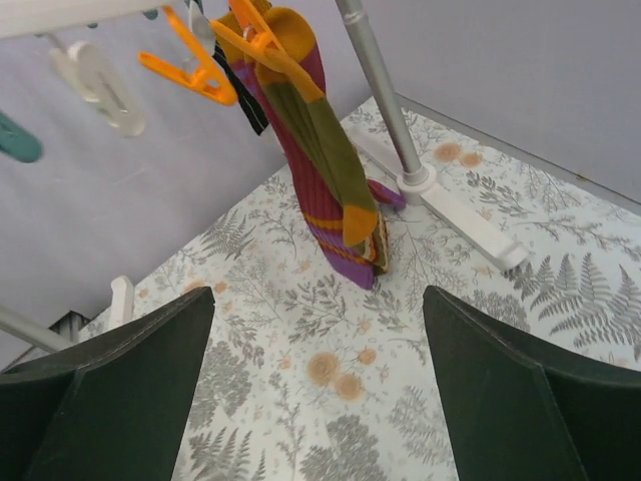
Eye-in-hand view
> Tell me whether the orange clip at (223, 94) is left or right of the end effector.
Relative to my fingers, the orange clip at (223, 94) is on my left.
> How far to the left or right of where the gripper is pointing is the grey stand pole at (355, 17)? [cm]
The left/right gap between the gripper fingers and the grey stand pole at (355, 17) measures 3.2 centimeters right.
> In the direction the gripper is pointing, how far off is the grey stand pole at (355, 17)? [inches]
To be level with the grey stand pole at (355, 17), the gripper must still advance 12.4 inches.
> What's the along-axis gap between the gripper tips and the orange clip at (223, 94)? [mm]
The forward distance from the fingertips along the gripper's pointing direction to the orange clip at (223, 94) is 140 millimeters.
